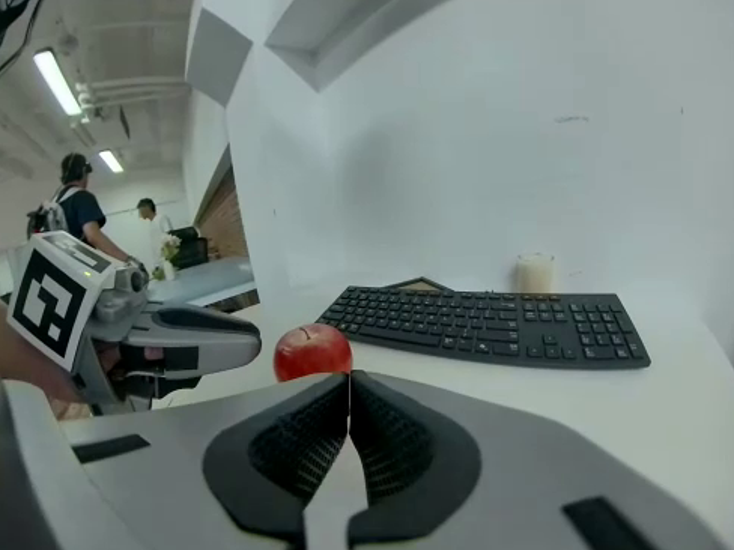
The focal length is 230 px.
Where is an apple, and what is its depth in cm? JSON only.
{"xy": [310, 350], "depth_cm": 20.0}
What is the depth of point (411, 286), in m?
0.490
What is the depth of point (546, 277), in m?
0.279
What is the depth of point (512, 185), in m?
0.321
